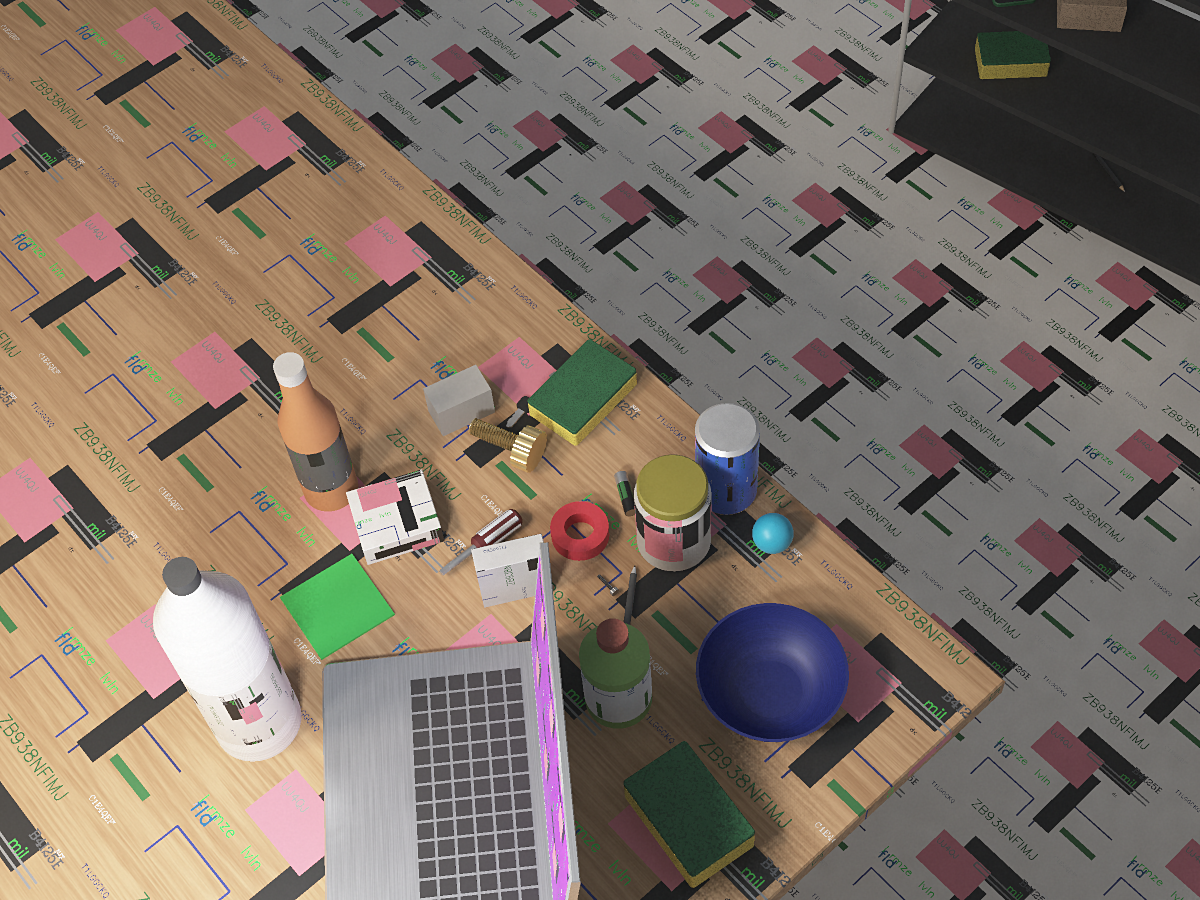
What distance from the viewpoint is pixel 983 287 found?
298.7 centimetres

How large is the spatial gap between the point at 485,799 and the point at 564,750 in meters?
0.216

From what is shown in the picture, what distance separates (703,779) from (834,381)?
4.424 feet

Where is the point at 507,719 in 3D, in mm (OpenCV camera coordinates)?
(-92, 267, 1724)

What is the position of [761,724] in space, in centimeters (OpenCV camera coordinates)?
(15.9, 27.1, 171.5)

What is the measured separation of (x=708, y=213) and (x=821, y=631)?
1.504 metres

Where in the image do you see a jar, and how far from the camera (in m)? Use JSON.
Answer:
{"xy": [673, 512], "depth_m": 1.722}

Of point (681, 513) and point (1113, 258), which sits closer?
point (681, 513)

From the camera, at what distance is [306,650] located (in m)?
1.790

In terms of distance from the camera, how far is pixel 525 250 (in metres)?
3.082

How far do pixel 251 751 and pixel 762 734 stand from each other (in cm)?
50.0

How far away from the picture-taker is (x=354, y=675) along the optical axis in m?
1.759

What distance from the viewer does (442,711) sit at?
173.1 cm

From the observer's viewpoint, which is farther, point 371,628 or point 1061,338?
point 1061,338

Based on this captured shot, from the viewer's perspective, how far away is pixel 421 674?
1756 millimetres

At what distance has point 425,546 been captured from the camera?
1847 mm

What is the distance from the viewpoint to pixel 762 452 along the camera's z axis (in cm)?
283.0

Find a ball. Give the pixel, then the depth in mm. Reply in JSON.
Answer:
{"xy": [772, 533], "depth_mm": 1791}

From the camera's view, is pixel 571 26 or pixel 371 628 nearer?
pixel 371 628
